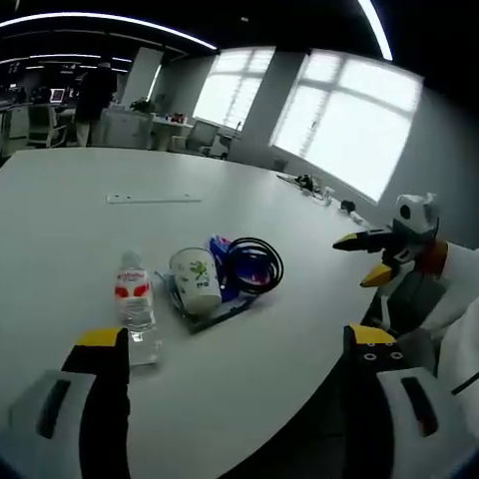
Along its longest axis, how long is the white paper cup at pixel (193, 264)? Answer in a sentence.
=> In the real world, the longest dimension of the white paper cup at pixel (193, 264) is about 3.8 in.
